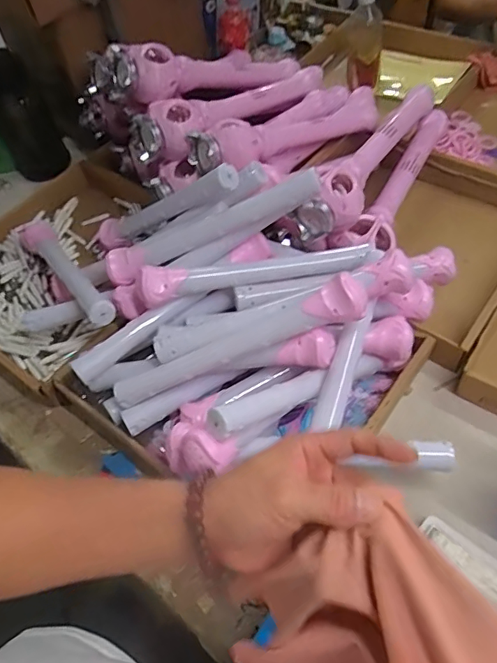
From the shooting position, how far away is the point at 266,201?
61.7cm

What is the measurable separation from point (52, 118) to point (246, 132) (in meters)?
0.531

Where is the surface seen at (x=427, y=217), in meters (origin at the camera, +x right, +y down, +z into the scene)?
(0.309, -0.197, 0.863)

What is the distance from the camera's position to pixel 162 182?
81.7 cm

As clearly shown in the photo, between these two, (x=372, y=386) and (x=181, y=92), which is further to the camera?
(x=181, y=92)

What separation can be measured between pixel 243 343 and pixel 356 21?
0.951 metres

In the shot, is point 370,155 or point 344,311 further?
point 370,155

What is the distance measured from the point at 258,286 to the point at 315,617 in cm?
41.5

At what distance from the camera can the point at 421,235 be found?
84.2cm

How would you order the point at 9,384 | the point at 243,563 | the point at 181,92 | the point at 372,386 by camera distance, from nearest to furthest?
1. the point at 243,563
2. the point at 372,386
3. the point at 9,384
4. the point at 181,92

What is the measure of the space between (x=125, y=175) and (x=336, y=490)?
31.99 inches

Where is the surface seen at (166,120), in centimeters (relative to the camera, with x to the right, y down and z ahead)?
(-12.5, -32.2, 76.4)

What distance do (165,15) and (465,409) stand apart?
0.944 metres

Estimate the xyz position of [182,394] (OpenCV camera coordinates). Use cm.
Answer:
(-8.0, 7.7, 61.1)

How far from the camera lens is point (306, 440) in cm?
31.6

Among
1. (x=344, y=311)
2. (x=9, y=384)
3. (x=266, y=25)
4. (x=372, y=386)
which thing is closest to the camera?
(x=344, y=311)

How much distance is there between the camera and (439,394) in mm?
671

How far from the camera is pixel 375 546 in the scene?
0.280m

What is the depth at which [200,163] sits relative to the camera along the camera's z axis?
2.542ft

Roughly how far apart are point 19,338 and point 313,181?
0.488 metres

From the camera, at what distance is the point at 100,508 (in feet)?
1.009

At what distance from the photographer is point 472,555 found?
0.475 m

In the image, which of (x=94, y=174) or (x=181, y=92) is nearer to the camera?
(x=181, y=92)
